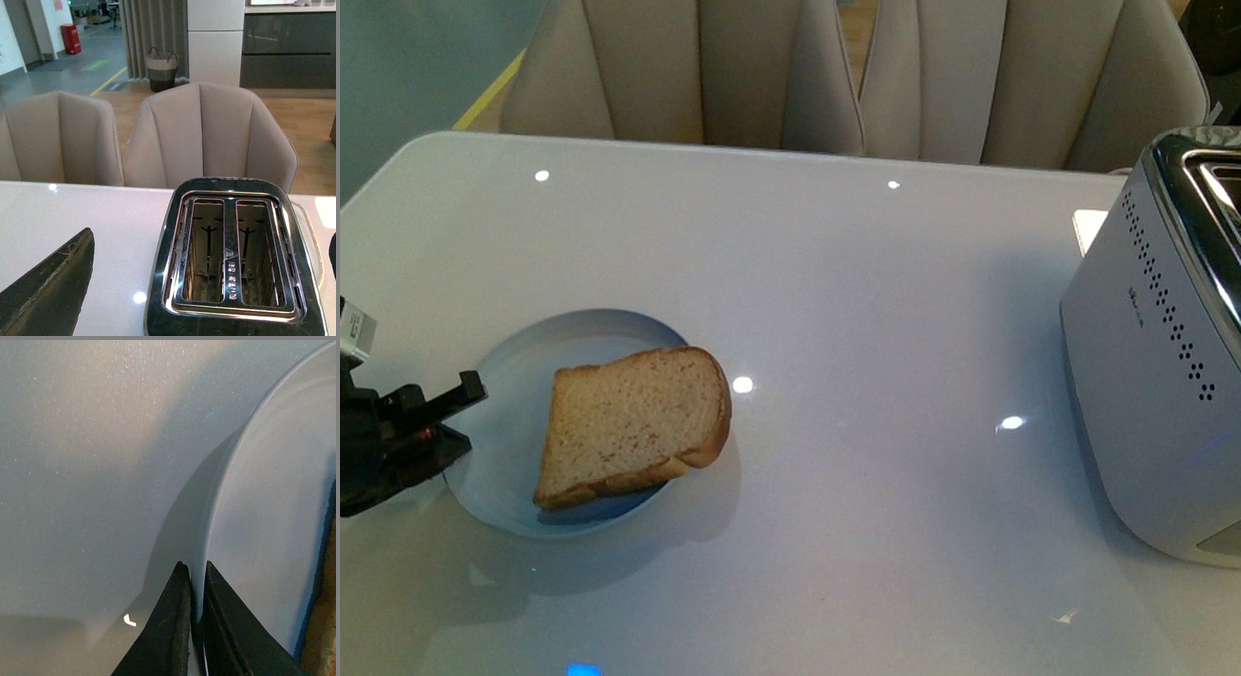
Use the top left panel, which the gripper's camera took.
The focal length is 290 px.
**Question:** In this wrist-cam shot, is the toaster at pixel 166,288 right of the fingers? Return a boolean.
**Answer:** false

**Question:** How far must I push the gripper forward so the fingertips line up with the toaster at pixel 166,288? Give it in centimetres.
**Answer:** The toaster at pixel 166,288: 10 centimeters.

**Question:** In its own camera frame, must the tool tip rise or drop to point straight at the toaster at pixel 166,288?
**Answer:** Down, in its own frame.

